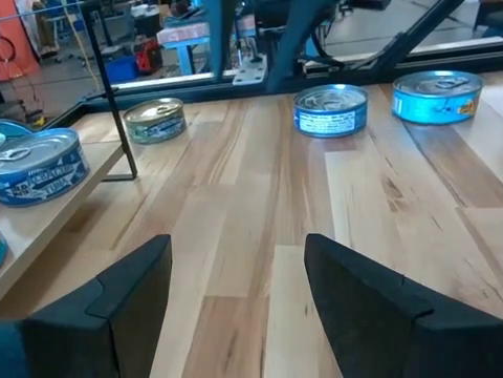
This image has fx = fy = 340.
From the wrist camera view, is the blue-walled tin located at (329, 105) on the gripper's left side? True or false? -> false
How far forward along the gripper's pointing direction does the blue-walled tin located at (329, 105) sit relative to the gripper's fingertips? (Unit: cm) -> 30.0 cm
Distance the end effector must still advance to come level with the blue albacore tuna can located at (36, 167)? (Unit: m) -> 0.163 m
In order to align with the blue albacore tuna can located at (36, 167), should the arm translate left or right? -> left
